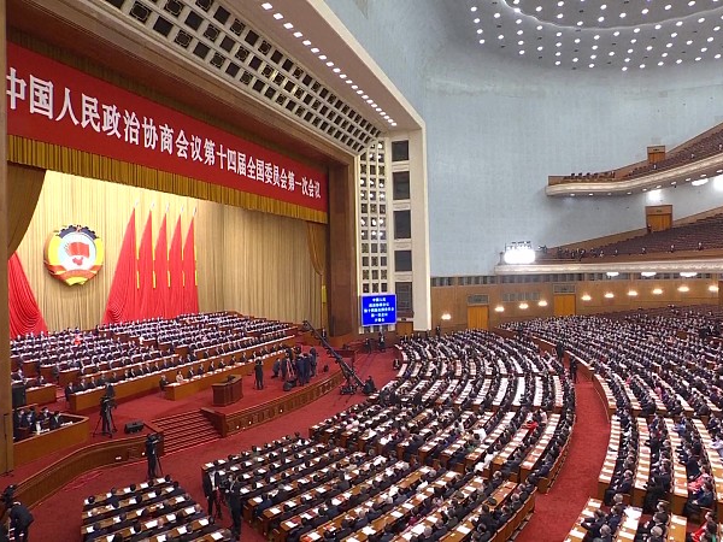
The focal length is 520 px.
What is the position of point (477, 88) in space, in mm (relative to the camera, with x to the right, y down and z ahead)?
(6239, -9760, 27462)

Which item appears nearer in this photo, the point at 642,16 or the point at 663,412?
the point at 663,412

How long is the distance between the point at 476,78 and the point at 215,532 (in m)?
26.2

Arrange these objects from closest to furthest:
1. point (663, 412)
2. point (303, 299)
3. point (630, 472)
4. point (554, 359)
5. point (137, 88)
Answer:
1. point (630, 472)
2. point (663, 412)
3. point (137, 88)
4. point (554, 359)
5. point (303, 299)

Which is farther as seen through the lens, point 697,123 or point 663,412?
point 697,123

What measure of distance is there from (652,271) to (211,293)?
1953cm

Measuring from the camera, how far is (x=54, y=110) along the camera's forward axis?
33.4 ft

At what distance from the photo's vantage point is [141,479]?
9091 mm

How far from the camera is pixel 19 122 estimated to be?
30.9 ft

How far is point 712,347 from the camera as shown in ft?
50.4

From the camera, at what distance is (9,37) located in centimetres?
957

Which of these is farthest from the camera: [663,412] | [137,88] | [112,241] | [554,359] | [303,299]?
[303,299]

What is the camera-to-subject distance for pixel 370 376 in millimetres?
16741

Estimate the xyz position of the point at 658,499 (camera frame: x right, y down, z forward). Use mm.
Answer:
(3883, 2983, 6588)

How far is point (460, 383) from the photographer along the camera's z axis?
523 inches

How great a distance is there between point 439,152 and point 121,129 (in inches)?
698

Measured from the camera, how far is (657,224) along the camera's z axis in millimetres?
28708

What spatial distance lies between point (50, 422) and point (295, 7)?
10216mm

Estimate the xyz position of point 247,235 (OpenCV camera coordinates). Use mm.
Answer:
(-5303, -1667, 24638)

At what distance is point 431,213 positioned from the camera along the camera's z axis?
26425mm

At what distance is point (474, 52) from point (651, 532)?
25493 millimetres

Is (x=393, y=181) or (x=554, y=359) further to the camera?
(x=393, y=181)

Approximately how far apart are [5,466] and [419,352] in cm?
1274
